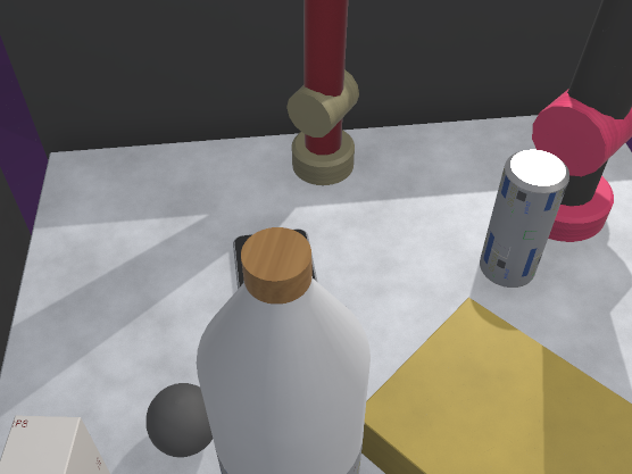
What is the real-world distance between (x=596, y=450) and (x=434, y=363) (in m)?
0.129

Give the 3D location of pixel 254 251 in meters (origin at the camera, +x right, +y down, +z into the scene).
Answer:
(-0.026, 0.006, 0.297)

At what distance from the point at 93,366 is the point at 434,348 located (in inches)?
11.73

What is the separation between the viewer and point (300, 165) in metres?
0.756

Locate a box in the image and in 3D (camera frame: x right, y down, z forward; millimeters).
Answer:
(521, 425), at (151, 139, 525)

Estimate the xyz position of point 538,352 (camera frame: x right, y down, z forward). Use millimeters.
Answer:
(177, 93, 567)

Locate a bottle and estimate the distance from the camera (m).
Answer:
(284, 379), 0.315 m

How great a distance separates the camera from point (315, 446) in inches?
13.42

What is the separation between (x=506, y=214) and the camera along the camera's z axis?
2.003ft

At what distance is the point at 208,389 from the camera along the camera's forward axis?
33.7 centimetres

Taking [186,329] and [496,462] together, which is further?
[186,329]

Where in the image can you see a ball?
[179, 421]

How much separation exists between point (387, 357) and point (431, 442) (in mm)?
118

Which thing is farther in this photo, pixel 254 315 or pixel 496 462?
pixel 496 462

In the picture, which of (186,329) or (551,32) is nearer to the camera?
(186,329)

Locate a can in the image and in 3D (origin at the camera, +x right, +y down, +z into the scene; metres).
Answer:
[523,216], at (0.176, -0.017, 0.600)

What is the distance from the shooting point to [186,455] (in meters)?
0.538

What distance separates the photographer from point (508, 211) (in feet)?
1.990

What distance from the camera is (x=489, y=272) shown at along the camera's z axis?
67.1 centimetres

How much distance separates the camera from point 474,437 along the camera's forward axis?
1.703ft

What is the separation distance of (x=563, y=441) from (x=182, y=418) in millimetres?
280
